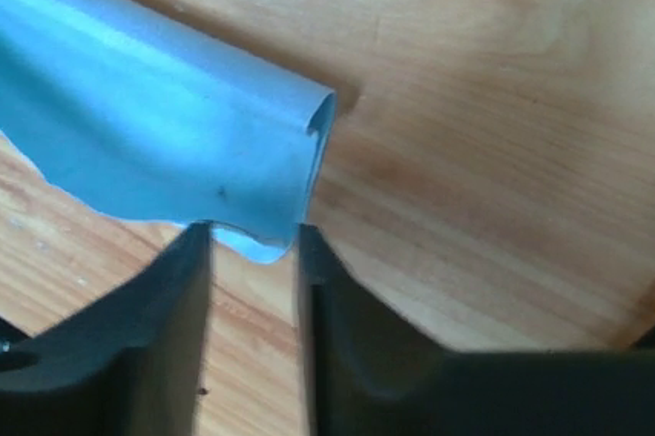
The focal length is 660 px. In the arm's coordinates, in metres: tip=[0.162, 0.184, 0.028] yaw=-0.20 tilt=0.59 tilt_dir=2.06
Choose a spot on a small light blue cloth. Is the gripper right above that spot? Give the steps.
Small light blue cloth: at (157, 120)
Where the gripper would land: (272, 215)
Error right in the image: about -0.031 m
Error up in the image: about 0.020 m
Image right, in the arm's axes = (cos(yaw), sin(yaw)) = (cos(-0.20), sin(-0.20)) = (0.980, -0.199)
Image up, in the arm's axes = (-sin(yaw), cos(yaw)) = (0.199, 0.980)
Move = error right * image right + error up * image up = -0.031 * (0.980, -0.199) + 0.020 * (0.199, 0.980) = (-0.026, 0.026) m
Target = tip + move = (0.162, 0.184) + (-0.026, 0.026) = (0.136, 0.210) m
Distance to move = sqrt((-0.026)^2 + 0.026^2) = 0.037 m
Lined up (within 0.02 m)? 0.037 >= 0.02, so no
